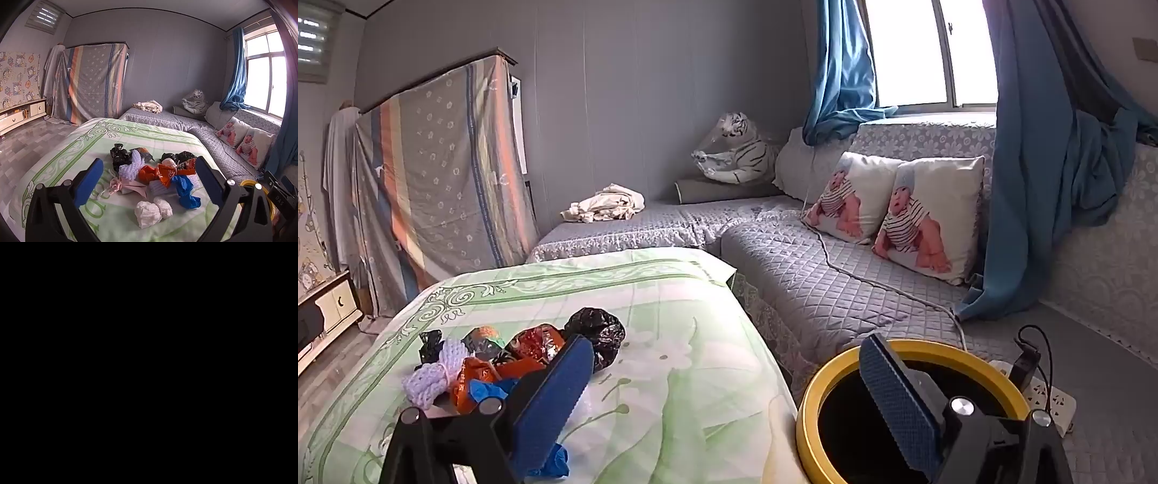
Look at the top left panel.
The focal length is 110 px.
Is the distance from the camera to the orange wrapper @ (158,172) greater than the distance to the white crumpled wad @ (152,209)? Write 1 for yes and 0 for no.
1
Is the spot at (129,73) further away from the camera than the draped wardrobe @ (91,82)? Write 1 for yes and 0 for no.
1
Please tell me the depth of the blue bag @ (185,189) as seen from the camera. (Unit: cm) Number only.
24.2
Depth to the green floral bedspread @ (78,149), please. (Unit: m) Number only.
0.390
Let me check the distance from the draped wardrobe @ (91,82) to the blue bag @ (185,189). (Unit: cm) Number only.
218.4
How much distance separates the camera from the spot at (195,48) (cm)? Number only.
201.1
